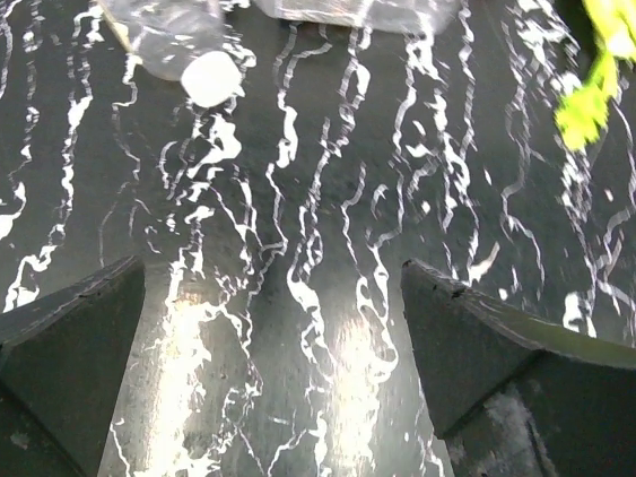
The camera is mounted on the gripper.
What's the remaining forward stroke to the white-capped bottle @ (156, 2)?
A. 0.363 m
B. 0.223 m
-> B.
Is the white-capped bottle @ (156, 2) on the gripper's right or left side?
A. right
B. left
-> B.
